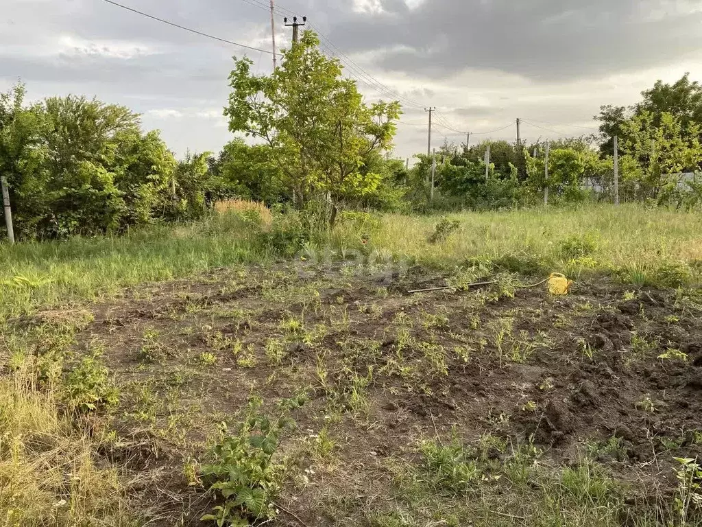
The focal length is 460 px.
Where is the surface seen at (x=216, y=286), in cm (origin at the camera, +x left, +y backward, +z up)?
(168, -573, -29)

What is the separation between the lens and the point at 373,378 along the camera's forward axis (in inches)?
127

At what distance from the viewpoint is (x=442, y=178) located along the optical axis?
19.8 metres

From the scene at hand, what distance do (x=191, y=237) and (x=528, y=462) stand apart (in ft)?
26.7

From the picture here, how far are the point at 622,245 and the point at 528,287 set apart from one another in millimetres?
2264

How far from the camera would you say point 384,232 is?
332 inches

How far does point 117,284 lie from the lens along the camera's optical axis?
5691mm

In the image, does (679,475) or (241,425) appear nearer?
(679,475)

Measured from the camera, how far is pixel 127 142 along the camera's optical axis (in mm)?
10008

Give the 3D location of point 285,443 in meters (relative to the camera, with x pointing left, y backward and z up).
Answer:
(0.36, -2.49, -0.98)

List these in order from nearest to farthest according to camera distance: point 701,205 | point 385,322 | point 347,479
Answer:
point 347,479, point 385,322, point 701,205

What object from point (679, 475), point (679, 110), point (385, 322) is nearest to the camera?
point (679, 475)

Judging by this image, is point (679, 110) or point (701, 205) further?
point (679, 110)

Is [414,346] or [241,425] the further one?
[414,346]

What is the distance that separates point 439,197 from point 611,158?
20.7ft

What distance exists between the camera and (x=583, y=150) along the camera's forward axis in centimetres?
2122

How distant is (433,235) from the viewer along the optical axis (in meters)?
7.90

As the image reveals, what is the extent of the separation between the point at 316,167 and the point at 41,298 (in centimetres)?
503

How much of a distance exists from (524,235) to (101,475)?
717cm

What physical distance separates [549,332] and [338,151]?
543cm

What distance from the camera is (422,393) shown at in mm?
3020

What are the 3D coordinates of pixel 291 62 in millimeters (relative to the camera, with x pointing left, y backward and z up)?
(1048, -8086, 3542)

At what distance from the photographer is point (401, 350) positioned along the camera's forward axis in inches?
144
